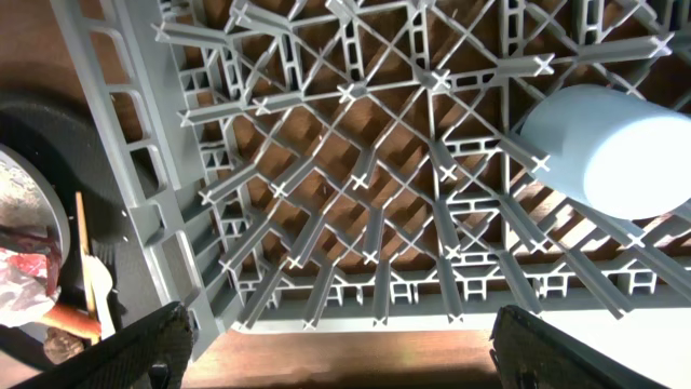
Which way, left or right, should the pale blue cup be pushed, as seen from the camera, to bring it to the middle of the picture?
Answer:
left
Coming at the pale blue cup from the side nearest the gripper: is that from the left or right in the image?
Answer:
left
